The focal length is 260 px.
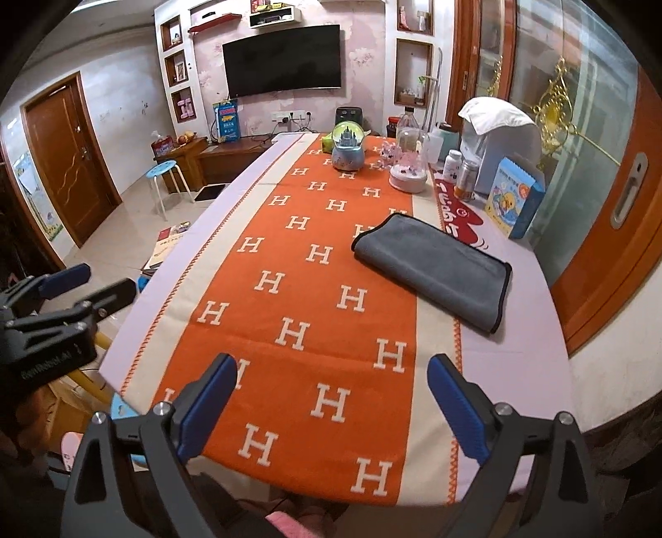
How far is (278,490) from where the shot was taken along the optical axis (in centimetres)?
70.7

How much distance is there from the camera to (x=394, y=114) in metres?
1.763

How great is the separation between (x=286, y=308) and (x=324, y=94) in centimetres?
226.1

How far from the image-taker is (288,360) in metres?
0.351

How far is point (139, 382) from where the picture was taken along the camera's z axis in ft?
1.028

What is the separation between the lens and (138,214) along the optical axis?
2127 millimetres

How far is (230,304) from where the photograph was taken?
1.370ft

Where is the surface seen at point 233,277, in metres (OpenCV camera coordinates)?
(-0.188, -0.014, 0.459)

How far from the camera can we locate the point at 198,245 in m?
0.526

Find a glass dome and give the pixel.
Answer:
[410,166]

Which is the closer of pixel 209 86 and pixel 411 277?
pixel 411 277

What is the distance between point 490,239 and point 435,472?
51.3 centimetres

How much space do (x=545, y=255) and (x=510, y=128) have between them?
1.312 feet

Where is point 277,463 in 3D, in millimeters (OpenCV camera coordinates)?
(-69, 225, 255)

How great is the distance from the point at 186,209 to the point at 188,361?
2232mm

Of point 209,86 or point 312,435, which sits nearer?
point 312,435

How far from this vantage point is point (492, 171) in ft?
1.881

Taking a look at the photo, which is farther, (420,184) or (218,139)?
(218,139)
